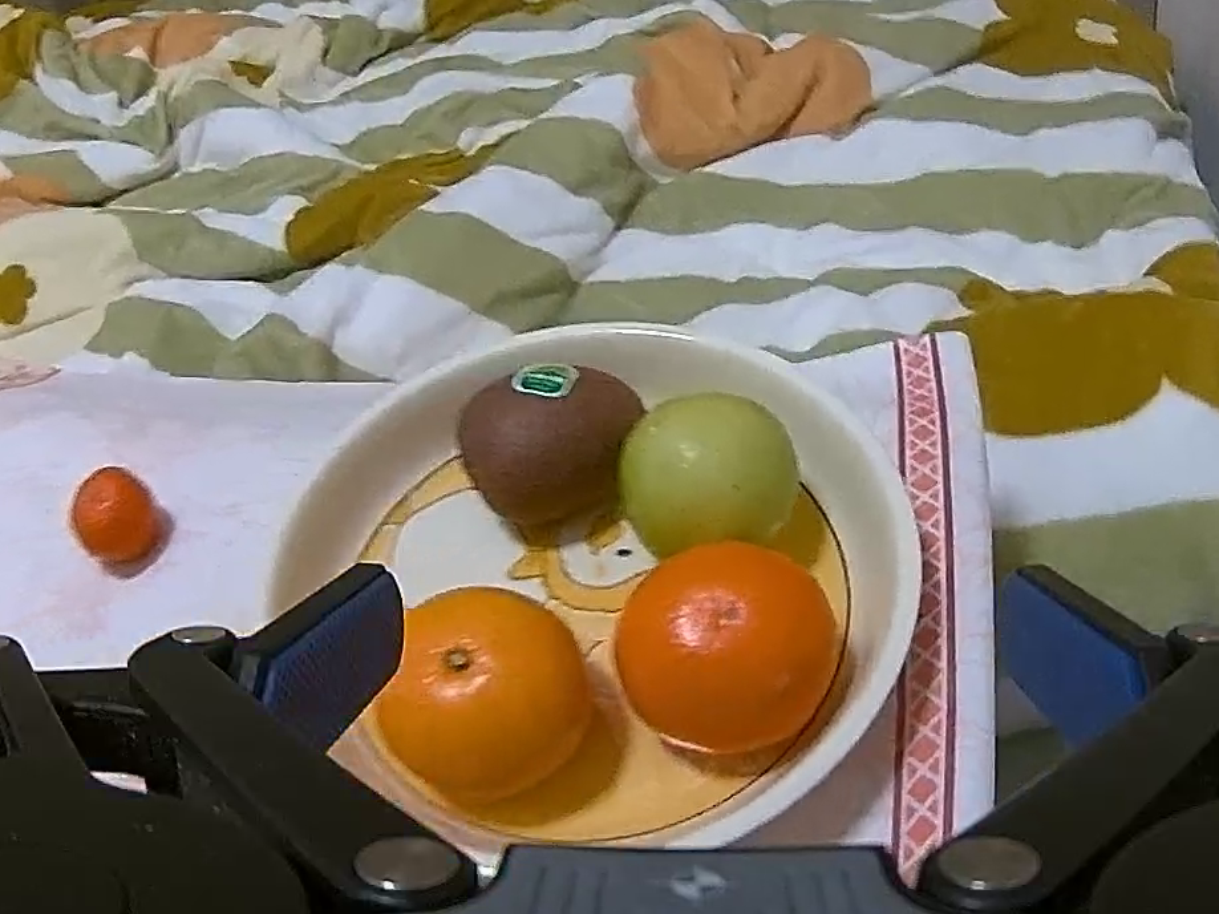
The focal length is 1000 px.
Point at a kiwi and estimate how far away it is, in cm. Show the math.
Pixel: (543, 432)
Edges: (531, 367), (579, 515)
Span in pixels = sqrt((579 - 531)**2 + (515 - 367)**2) = 156 px
Physical span ~ 5.0 cm
Distance = focal length * physical span / span in pixels = 1000 * 5.0 / 156 = 32.1 cm
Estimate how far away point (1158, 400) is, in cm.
45.3
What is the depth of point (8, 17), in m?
1.007
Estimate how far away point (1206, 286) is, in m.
0.586
